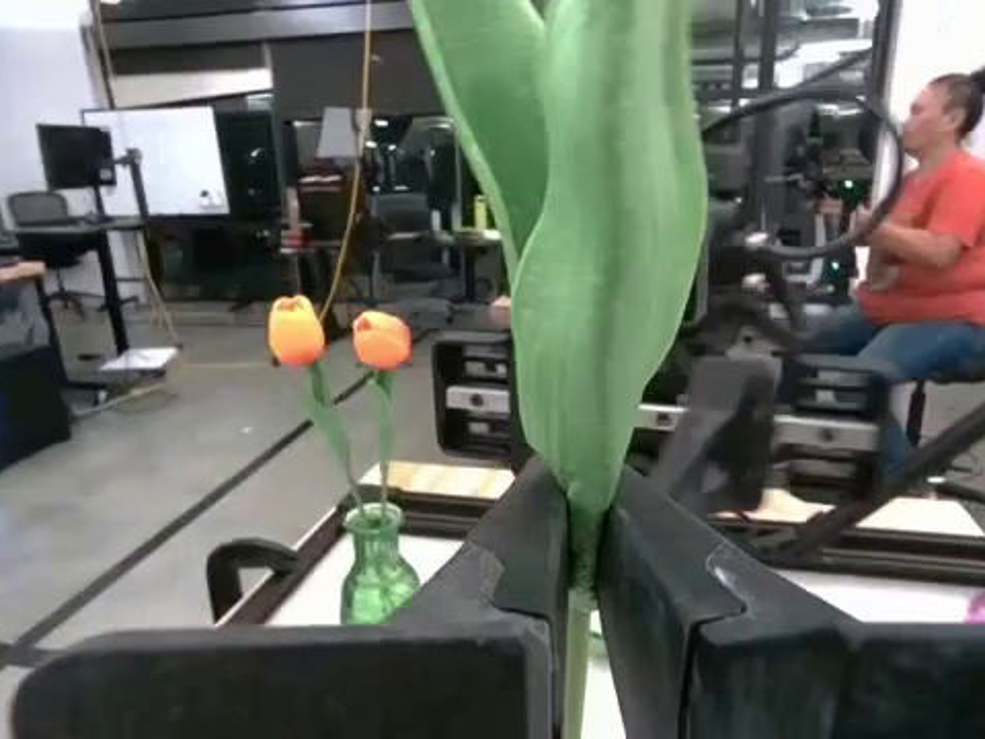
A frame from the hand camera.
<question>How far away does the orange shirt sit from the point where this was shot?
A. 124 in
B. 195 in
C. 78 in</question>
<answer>C</answer>
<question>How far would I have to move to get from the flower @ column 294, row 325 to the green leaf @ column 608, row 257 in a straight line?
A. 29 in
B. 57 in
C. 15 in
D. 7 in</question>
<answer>C</answer>
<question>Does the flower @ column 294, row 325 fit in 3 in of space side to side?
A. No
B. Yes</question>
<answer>B</answer>
